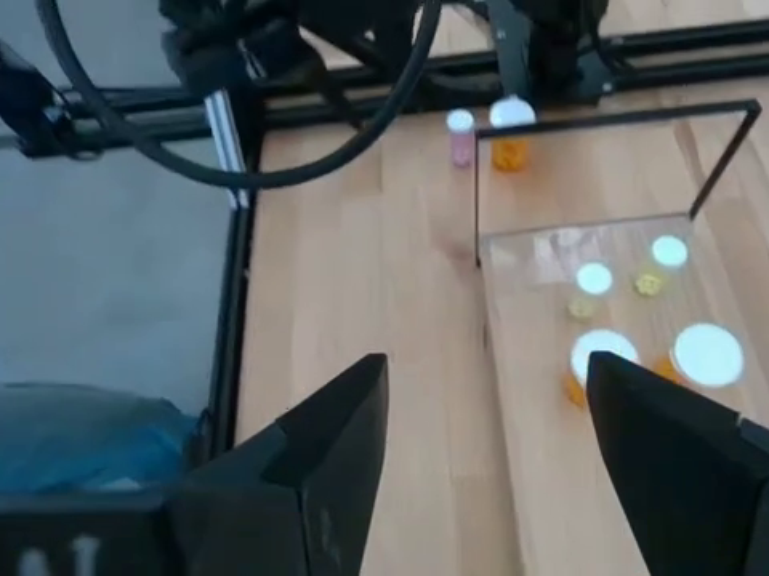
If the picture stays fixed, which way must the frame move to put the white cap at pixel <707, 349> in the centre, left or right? right
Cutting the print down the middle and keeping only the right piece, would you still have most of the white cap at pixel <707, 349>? yes
